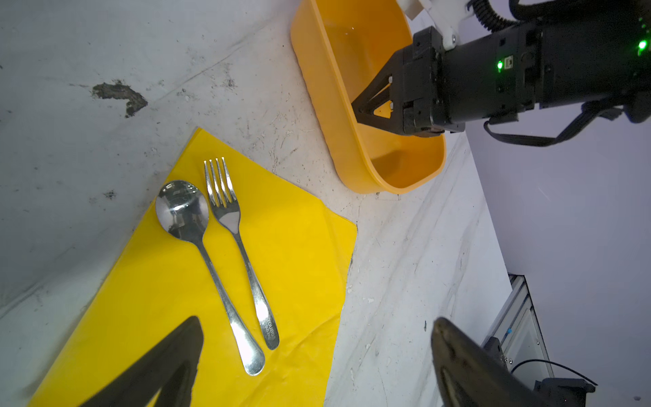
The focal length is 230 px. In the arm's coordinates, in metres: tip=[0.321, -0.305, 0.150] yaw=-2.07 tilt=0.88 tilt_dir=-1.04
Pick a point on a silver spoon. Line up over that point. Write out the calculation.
Silver spoon: at (181, 207)
Spot straight below the gripper: (238, 298)
Offset right in the image ≈ -0.052 m
Offset up in the image ≈ 0.065 m
Image right, in the arm's axes = (cos(yaw), sin(yaw)) = (cos(-2.07), sin(-2.07)) = (-0.479, -0.878)
Image up, in the arm's axes = (-sin(yaw), cos(yaw)) = (0.878, -0.479)
Move = offset right × image right + offset up × image up = -0.052 × (-0.479, -0.878) + 0.065 × (0.878, -0.479) = (0.082, 0.015) m
New position = tip + move = (0.321, -0.305) + (0.082, 0.015) = (0.403, -0.290) m
Distance to move = √(0.082² + 0.015²) = 0.083 m
Lined up before the move (within 0.02 m)? 0.083 ≥ 0.02, so no
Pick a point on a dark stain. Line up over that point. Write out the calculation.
Dark stain: at (105, 91)
Spot straight below the gripper: (238, 298)
Offset right in the image ≈ -0.112 m
Offset up in the image ≈ 0.145 m
Image right, in the arm's axes = (cos(yaw), sin(yaw)) = (cos(-2.07), sin(-2.07)) = (-0.479, -0.878)
Image up, in the arm's axes = (-sin(yaw), cos(yaw)) = (0.878, -0.479)
Move = offset right × image right + offset up × image up = -0.112 × (-0.479, -0.878) + 0.145 × (0.878, -0.479) = (0.181, 0.029) m
New position = tip + move = (0.321, -0.305) + (0.181, 0.029) = (0.502, -0.276) m
Distance to move = √(0.181² + 0.029²) = 0.183 m
Lined up before the move (within 0.02 m)? 0.183 ≥ 0.02, so no
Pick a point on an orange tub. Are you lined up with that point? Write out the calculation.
Orange tub: at (347, 34)
Spot straight below the gripper: (238, 298)
Offset right in the image ≈ 0.123 m
Offset up in the image ≈ 0.329 m
Image right, in the arm's axes = (cos(yaw), sin(yaw)) = (cos(-2.07), sin(-2.07)) = (-0.479, -0.878)
Image up, in the arm's axes = (-sin(yaw), cos(yaw)) = (0.878, -0.479)
Move = offset right × image right + offset up × image up = 0.123 × (-0.479, -0.878) + 0.329 × (0.878, -0.479) = (0.230, -0.266) m
New position = tip + move = (0.321, -0.305) + (0.230, -0.266) = (0.551, -0.571) m
Distance to move = √(0.230² + (-0.266)²) = 0.352 m
Lined up (within 0.02 m)? 0.352 ≥ 0.02, so no
